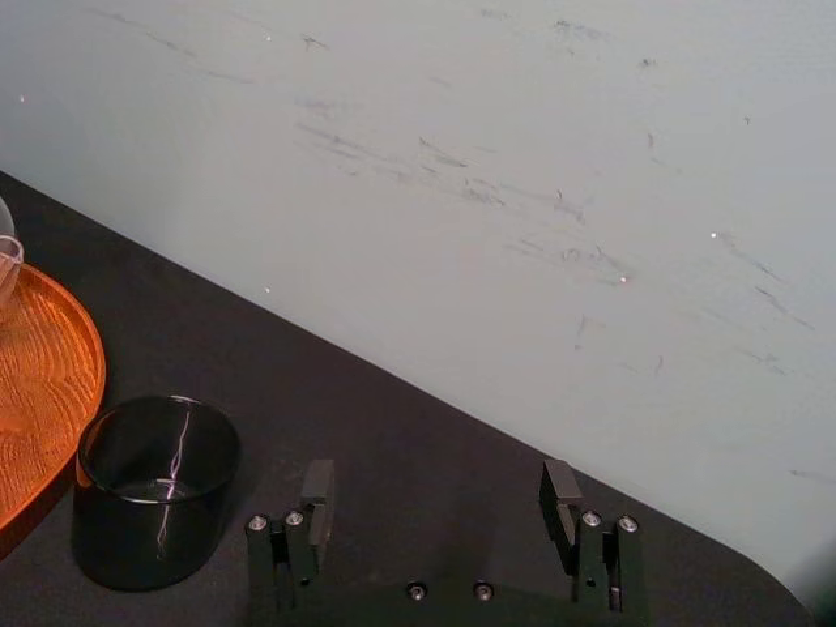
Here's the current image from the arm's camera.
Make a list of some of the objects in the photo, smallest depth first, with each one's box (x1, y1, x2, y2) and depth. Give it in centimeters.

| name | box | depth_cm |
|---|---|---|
| black glass cup | [72, 397, 240, 590] | 26.9 |
| orange round tray | [0, 265, 106, 559] | 30.8 |

